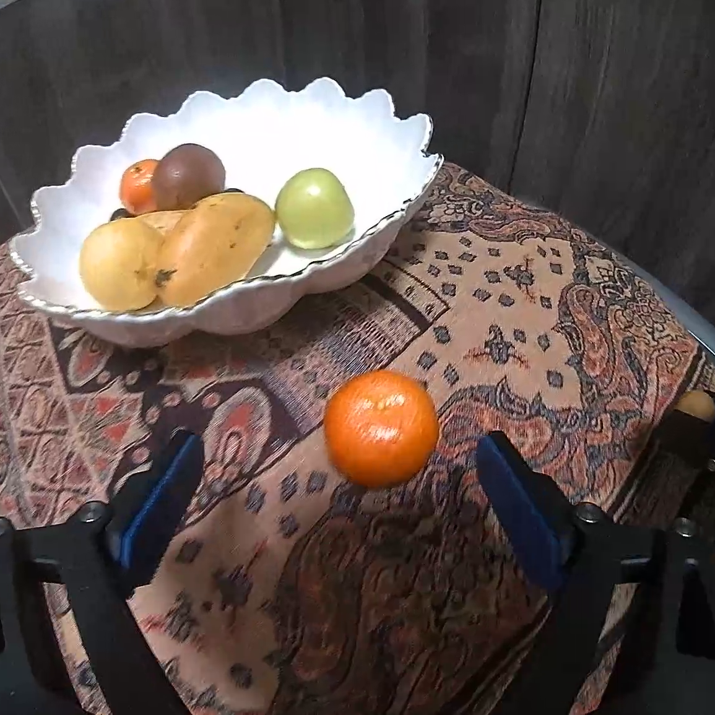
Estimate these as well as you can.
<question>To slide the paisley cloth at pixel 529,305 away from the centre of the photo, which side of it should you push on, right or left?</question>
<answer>left</answer>
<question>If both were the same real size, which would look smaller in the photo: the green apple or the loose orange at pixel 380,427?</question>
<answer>the green apple</answer>
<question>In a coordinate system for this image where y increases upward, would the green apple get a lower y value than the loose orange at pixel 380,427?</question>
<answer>no</answer>
